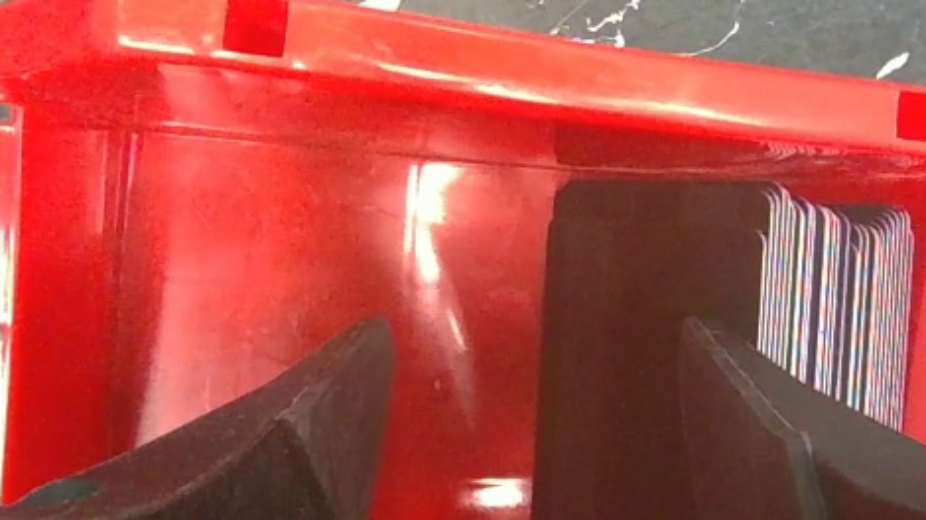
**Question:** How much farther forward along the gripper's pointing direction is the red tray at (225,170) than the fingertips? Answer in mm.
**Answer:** 38 millimeters

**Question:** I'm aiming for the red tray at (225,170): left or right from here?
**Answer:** left

